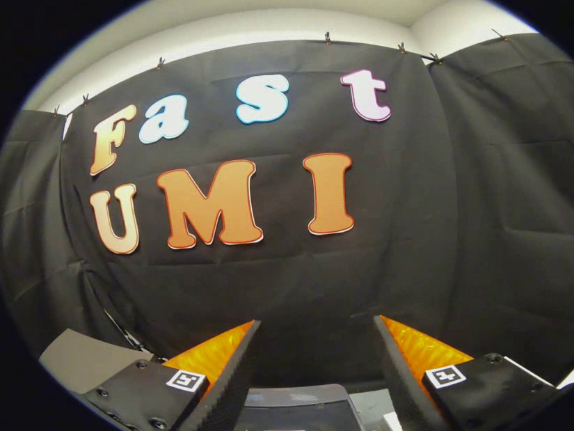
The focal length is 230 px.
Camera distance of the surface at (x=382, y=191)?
79.9 cm

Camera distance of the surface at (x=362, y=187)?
79.8 cm

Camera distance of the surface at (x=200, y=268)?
80.5 cm

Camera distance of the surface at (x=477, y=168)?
67.6 cm

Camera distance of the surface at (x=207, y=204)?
79.1 cm

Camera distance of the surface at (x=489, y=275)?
63.1 cm

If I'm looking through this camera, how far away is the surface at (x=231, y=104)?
77.4 cm

